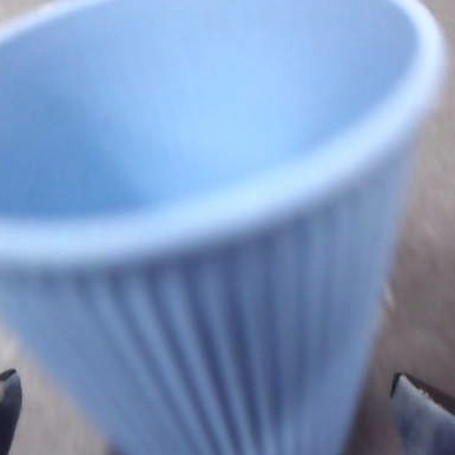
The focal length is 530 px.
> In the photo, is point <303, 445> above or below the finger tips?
below
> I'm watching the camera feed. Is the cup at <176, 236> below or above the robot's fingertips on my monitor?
above
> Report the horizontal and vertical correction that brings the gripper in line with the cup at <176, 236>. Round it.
left: 0.00 m / up: 0.06 m
